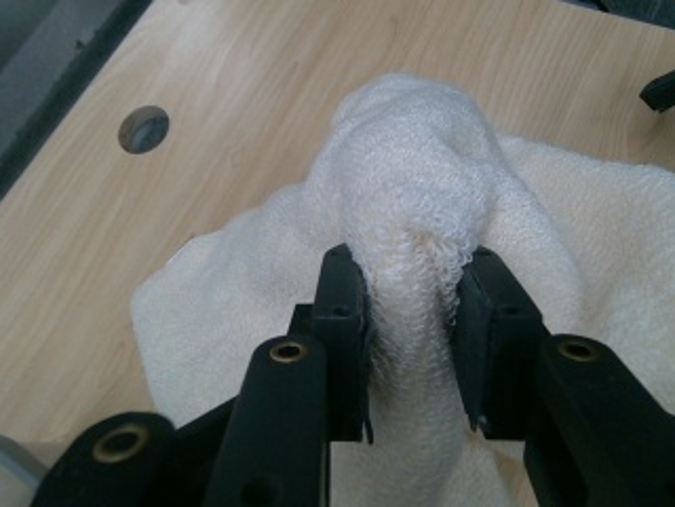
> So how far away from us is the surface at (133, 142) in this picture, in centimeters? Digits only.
41.2
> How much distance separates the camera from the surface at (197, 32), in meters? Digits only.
0.436
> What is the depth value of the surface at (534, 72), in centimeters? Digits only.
35.2
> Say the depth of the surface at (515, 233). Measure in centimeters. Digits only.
12.0
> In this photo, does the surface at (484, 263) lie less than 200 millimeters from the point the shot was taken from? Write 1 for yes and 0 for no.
1
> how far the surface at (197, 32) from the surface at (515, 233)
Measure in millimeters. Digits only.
415
